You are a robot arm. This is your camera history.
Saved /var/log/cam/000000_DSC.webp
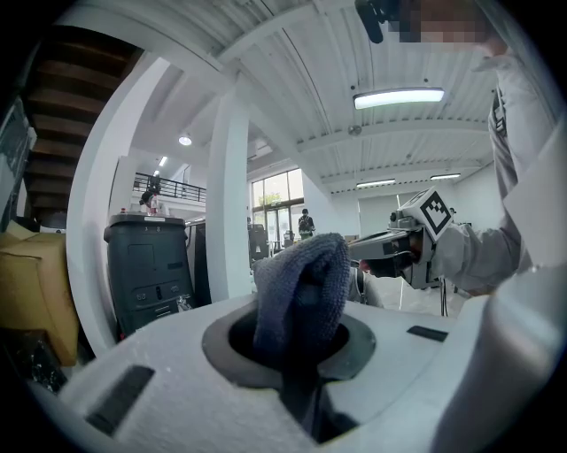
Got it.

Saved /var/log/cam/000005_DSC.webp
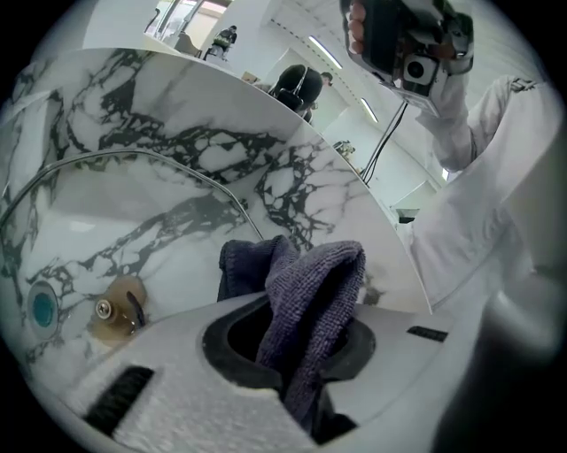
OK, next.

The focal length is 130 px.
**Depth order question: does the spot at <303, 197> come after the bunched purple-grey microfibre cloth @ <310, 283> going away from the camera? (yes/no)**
yes

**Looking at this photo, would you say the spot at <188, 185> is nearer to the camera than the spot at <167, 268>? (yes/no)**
no

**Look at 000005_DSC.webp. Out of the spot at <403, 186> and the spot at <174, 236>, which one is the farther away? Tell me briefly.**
The spot at <403, 186>, it's more distant.

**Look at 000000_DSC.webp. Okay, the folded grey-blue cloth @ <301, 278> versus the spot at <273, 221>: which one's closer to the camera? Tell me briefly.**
Should be the folded grey-blue cloth @ <301, 278>.

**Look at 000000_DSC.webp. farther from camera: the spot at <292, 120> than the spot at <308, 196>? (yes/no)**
no

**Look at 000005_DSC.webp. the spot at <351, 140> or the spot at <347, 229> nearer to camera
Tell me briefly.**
Looks like the spot at <347, 229>.

